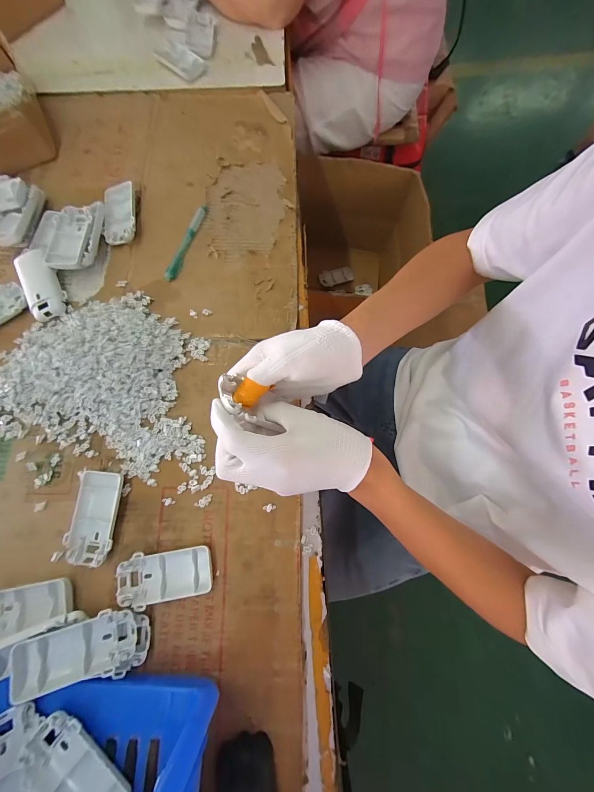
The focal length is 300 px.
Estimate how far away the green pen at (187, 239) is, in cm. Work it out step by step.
Opposite edges: (206, 206), (167, 281)
Actual size across the view ~ 12.1 cm
Size in the image = sqrt((206 - 167)**2 + (281 - 206)**2) = 85 px
Distance from the camera = focal length * actual size / size in the image = 300 * 12.1 / 85 = 42.7 cm
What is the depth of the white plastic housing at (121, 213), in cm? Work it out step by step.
Opposite edges: (119, 183), (119, 245)
Actual size across the view ~ 9.0 cm
Size in the image = 245 - 183 = 62 px
Distance from the camera = focal length * actual size / size in the image = 300 * 9.0 / 62 = 43.5 cm
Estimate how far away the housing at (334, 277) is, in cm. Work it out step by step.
Opposite edges: (319, 281), (353, 274)
Actual size across the view ~ 10.3 cm
Size in the image = sqrt((353 - 319)**2 + (281 - 274)**2) = 35 px
Distance from the camera = focal length * actual size / size in the image = 300 * 10.3 / 35 = 88.3 cm
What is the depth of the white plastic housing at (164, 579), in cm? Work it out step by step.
Opposite edges: (117, 585), (213, 574)
Actual size across the view ~ 10.2 cm
Size in the image = sqrt((213 - 117)**2 + (585 - 574)**2) = 97 px
Distance from the camera = focal length * actual size / size in the image = 300 * 10.2 / 97 = 31.5 cm
